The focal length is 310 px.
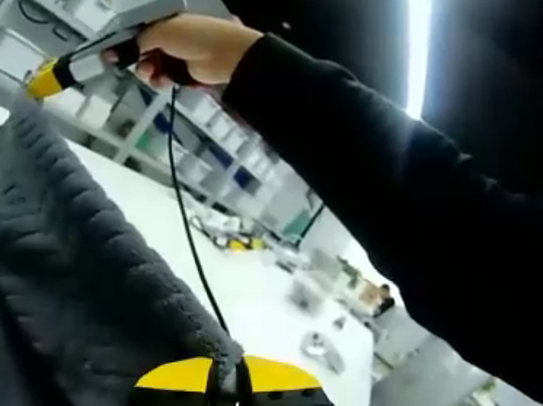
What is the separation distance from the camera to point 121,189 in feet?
2.686

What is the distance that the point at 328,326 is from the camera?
1004 millimetres

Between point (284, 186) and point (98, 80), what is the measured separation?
12.938ft

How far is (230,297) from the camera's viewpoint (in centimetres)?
63.8

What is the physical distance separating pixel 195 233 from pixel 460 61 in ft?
8.865

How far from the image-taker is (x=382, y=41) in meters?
2.753

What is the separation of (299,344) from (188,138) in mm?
3567

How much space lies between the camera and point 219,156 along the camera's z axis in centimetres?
418.4

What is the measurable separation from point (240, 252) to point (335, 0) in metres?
2.699

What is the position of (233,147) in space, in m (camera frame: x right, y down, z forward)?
(-0.469, -0.704, 3.861)

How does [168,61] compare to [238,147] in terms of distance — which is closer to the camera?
[168,61]

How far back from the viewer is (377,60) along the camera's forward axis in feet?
10.064

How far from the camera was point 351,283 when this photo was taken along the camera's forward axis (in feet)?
12.058

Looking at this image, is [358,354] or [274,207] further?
[274,207]

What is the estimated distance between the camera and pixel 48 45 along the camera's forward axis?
187.9 centimetres

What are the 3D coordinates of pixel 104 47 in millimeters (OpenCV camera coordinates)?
(-147, -147, 227)

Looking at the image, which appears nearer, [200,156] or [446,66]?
[446,66]
